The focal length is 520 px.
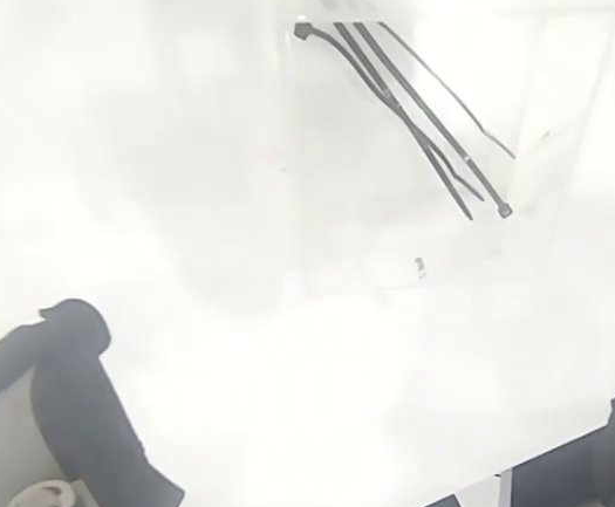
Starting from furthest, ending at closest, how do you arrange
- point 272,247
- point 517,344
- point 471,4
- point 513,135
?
point 517,344 → point 272,247 → point 513,135 → point 471,4

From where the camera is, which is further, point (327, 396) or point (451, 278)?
point (327, 396)

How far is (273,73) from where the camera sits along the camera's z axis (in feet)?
0.649

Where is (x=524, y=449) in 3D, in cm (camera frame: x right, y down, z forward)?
(15.7, 14.1, 33.9)

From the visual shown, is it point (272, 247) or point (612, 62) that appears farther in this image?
point (272, 247)

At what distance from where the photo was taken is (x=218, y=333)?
26.6 centimetres

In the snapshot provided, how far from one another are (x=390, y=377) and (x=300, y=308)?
75mm

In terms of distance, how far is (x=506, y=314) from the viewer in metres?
0.265

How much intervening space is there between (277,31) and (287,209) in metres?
0.065

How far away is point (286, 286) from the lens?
25.1 centimetres

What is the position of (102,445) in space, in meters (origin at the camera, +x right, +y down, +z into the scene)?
(-0.036, 0.036, 0.095)

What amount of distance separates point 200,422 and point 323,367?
0.084 meters

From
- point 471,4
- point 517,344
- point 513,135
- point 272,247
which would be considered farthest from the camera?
point 517,344

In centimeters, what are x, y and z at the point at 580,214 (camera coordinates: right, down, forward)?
(12.6, -1.6, 23.1)

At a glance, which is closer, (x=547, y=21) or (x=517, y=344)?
(x=547, y=21)

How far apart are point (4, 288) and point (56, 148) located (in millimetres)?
76

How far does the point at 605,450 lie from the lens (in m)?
0.094

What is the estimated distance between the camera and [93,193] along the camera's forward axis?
22.3 centimetres

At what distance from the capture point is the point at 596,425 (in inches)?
12.88

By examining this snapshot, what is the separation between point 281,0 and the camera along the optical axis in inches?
7.31

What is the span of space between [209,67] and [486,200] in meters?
0.120

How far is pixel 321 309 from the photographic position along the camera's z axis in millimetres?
259
